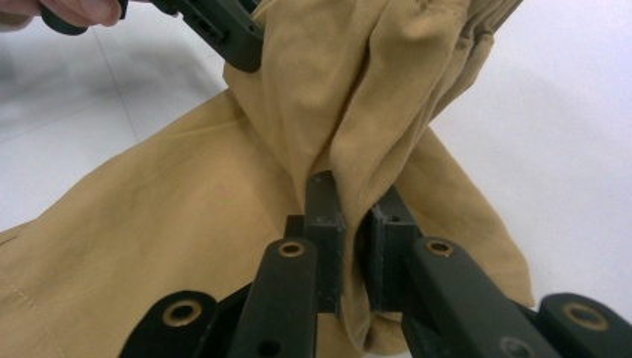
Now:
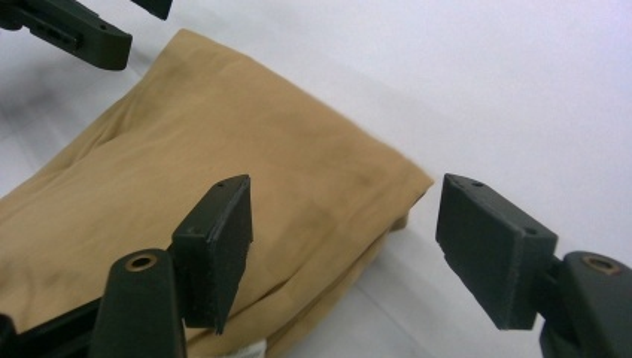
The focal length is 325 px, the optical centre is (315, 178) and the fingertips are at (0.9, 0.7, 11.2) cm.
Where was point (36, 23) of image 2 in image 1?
[192, 12]
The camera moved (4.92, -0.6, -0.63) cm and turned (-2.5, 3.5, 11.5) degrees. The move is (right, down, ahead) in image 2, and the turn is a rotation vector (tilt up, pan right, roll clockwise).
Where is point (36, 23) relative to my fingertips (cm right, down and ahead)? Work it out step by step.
Same point in image 1: (192, 12)
Lens distortion: small
With the camera's turn undone = (192, 12) rotated by (2.5, -3.5, -11.5) degrees = (132, 20)
Shift in x = 132 − 36 = 96 px
Pixels from centre = 132 − 315 = -183 px
Depth = (focal length × move right − pixels from centre × move ahead) ÷ shift = (325 × 4.92 − (-183) × (-0.63)) ÷ 96 = (1599 − 115.29) ÷ 96 = 1483.71 ÷ 96 = 15.5 cm
Right of the camera = (x − centre x) × depth ÷ focal length = (36 − 315) × 15.5 ÷ 325 = -13.3 cm
Down from the camera = (y − centre y) × depth ÷ focal length = (23 − 178) × 15.5 ÷ 325 = -7.4 cm
From the fingertips = (right, down, depth) − fingertips = (-13.3, -7.4, 15.5) − (0.9, 0.7, 11.2) = (-14.2, -8.1, 4.3) cm
Would the fingertips close on that exact spot? no
